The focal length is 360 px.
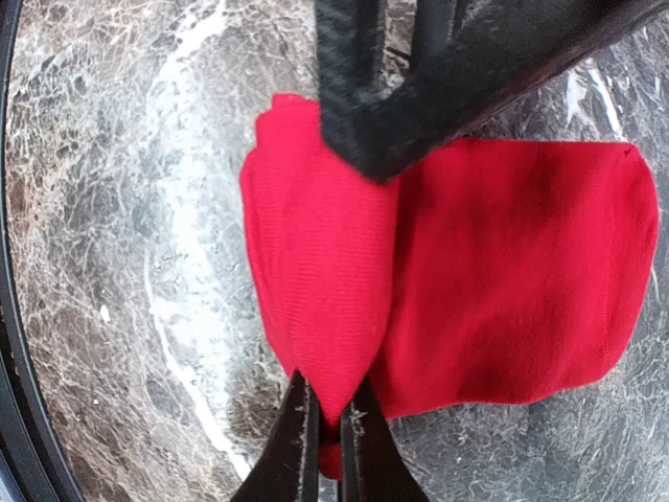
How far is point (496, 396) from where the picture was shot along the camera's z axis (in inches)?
3.70

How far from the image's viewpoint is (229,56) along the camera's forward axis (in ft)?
0.300

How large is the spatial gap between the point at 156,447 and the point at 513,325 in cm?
12.1

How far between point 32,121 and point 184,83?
0.061m

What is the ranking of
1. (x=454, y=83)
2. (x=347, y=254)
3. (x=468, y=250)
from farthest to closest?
(x=468, y=250), (x=347, y=254), (x=454, y=83)

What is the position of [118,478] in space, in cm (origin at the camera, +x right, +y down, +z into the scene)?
(-7.8, 8.6, 10.2)

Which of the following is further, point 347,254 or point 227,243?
point 227,243

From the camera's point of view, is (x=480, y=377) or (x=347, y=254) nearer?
(x=347, y=254)

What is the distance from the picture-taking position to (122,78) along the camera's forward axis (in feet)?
0.299

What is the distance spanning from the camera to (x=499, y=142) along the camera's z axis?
0.090m

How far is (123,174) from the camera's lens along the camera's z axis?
0.093 meters

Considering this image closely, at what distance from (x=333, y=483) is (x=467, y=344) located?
64mm

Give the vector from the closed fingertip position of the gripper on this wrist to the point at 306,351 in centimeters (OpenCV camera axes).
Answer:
(-0.5, -1.0, -1.0)

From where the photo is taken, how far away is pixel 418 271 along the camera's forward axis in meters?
0.089

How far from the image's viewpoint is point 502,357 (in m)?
0.093

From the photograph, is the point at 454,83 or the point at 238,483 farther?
the point at 238,483

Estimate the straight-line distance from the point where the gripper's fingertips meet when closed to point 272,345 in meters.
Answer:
0.021

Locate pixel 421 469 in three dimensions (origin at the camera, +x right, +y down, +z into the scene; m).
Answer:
(0.033, 0.073, 0.102)

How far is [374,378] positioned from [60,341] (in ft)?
0.341

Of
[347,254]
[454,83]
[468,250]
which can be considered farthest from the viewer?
[468,250]

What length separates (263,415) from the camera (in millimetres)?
100

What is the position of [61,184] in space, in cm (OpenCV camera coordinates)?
(-8.5, -2.2, 9.3)

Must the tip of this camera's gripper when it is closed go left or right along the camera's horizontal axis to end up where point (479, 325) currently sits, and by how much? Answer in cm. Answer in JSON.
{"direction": "right", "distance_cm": 4.2}

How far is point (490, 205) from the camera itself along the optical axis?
9.0 cm

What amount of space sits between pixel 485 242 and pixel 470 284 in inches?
0.48

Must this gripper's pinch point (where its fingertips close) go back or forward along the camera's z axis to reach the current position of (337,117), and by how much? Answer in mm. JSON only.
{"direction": "back", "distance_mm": 20}

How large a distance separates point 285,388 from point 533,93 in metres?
0.119
